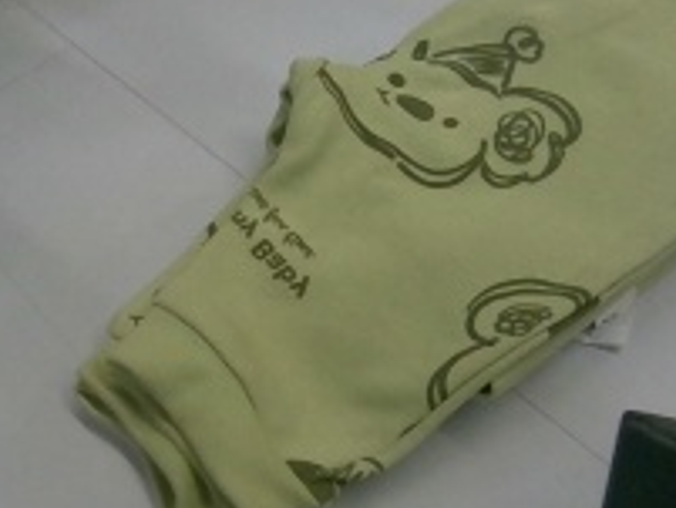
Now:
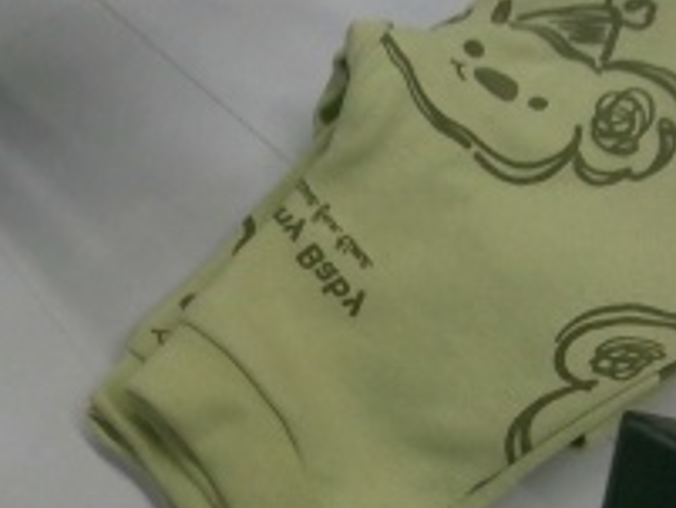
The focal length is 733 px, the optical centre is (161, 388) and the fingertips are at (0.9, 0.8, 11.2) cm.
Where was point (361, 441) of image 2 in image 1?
[309, 398]
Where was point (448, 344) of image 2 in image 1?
[380, 316]
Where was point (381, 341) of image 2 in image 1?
[324, 316]
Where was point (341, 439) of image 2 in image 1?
[292, 397]
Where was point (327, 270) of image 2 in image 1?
[277, 260]
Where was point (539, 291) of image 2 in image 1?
[453, 271]
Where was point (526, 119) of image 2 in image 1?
[441, 135]
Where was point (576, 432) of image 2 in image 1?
[483, 380]
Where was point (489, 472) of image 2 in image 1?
[415, 419]
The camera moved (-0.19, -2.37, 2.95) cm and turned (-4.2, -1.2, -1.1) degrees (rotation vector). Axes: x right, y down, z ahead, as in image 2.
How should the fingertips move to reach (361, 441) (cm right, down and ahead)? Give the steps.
Match in image 1: (309, 398)
Lens distortion: small
Without the rotation = (309, 398) rotated by (4.2, 1.2, 1.1) degrees = (326, 347)
Parallax in y = 347 - 441 = -94 px
Pixels from centre = 347 - 388 = -41 px
Depth = (focal length · move down - pixels from centre · move ahead) / parallax = (733 · (-2.37) - (-41) · 2.95) / (-94) = (-1737.21 - (-120.95)) / (-94) = -1616.26 / (-94) = 17.2 cm
Right of the camera = (x - centre x) · depth / focal length = (361 - 161) · 17.2 / 733 = 4.7 cm
Down from the camera = (y - centre y) · depth / focal length = (441 - 388) · 17.2 / 733 = 1.2 cm
From the fingertips = (right, down, depth) - fingertips = (4.7, 1.2, 17.2) - (0.9, 0.8, 11.2) = (3.8, 0.4, 6.0) cm
Is that point where the fingertips would close? no
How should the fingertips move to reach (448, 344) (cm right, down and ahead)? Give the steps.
Match in image 1: (380, 316)
Lens distortion: small
Without the rotation = (380, 316) rotated by (4.2, 1.2, 1.1) degrees = (401, 265)
Parallax in y = 265 - 344 = -79 px
Pixels from centre = 265 - 388 = -123 px
Depth = (focal length · move down - pixels from centre · move ahead) / parallax = (733 · (-2.37) - (-123) · 2.95) / (-79) = (-1737.21 - (-362.85)) / (-79) = -1374.36 / (-79) = 17.4 cm
Right of the camera = (x - centre x) · depth / focal length = (448 - 161) · 17.4 / 733 = 6.8 cm
Down from the camera = (y - centre y) · depth / focal length = (344 - 388) · 17.4 / 733 = -1.0 cm
From the fingertips = (right, down, depth) - fingertips = (6.8, -1.0, 17.4) - (0.9, 0.8, 11.2) = (5.9, -1.8, 6.2) cm
Is that point where the fingertips would close? no
